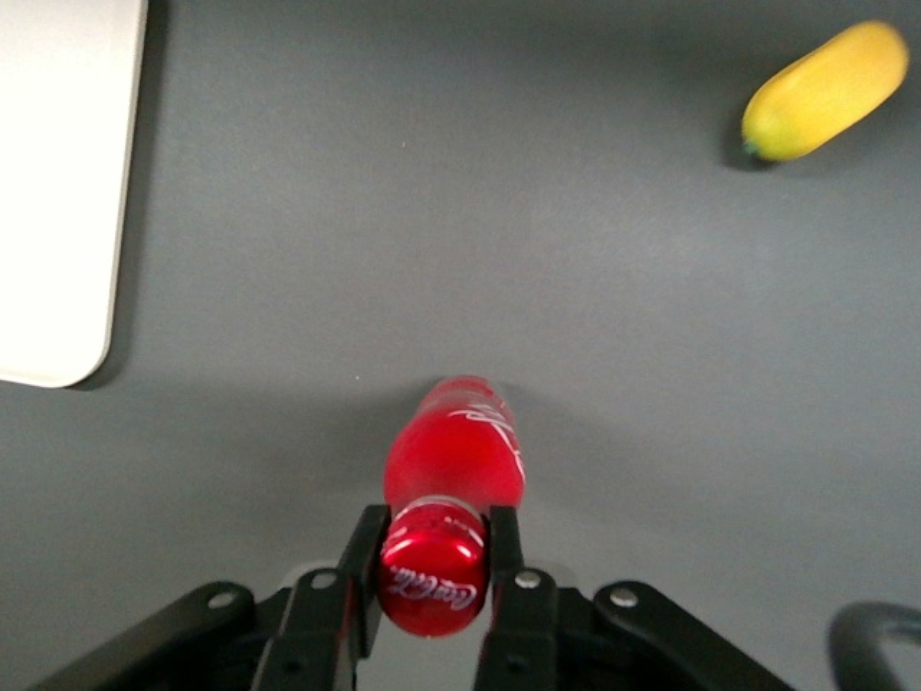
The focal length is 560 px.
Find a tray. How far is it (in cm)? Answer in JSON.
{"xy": [56, 189], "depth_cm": 32.7}
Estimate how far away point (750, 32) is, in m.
0.32
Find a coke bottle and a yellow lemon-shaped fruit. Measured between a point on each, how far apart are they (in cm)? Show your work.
Coke bottle: pixel (452, 451), depth: about 17.9 cm
Yellow lemon-shaped fruit: pixel (826, 88), depth: about 27.8 cm
Offset in the image plane: about 24.9 cm
Depth offset = 27.8 - 17.9 = 9.9 cm
Straight-line distance = sqrt(offset in the image plane^2 + depth offset^2) = sqrt(24.9^2 + 9.9^2) = 26.8 cm
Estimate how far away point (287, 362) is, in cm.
33.8
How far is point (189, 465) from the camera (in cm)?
34.4
